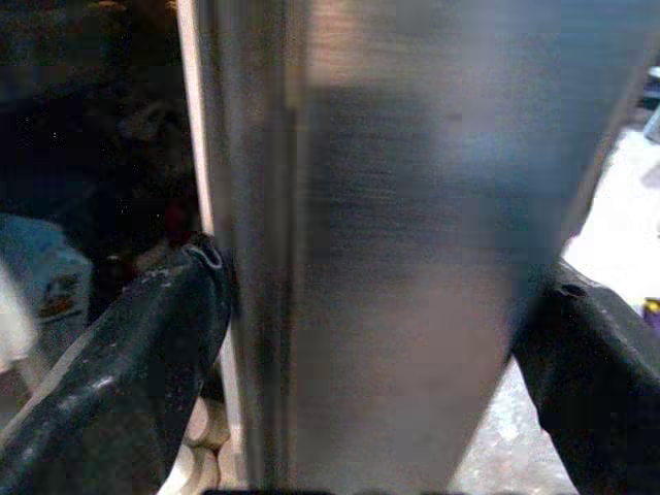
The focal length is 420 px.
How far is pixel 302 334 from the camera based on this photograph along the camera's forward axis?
0.276 ft

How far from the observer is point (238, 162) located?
0.238 feet

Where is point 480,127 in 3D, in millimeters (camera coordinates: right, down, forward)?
(22, -18, 62)

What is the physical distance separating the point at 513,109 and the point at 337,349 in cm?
5.4

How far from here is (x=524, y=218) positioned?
6.7 centimetres

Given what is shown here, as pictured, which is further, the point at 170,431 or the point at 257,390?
the point at 257,390

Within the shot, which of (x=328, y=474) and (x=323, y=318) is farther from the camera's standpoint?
(x=328, y=474)

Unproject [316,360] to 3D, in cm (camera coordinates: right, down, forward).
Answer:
(-0.4, 2.4, 8.8)

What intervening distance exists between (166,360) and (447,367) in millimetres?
53

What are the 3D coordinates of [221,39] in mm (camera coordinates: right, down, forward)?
(-18, -34, 69)

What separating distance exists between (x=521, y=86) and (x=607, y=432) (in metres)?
0.05

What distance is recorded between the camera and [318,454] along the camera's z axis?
109mm

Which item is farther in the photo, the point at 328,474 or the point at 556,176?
the point at 328,474

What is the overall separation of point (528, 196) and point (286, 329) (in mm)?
51

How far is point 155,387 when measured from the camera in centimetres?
6.3

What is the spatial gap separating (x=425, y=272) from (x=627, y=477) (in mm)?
43

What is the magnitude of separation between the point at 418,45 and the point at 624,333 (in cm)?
5.4

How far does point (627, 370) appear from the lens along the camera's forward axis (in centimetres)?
6.1

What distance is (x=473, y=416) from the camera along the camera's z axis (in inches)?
3.73

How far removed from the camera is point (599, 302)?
0.07m

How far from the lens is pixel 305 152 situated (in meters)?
0.06
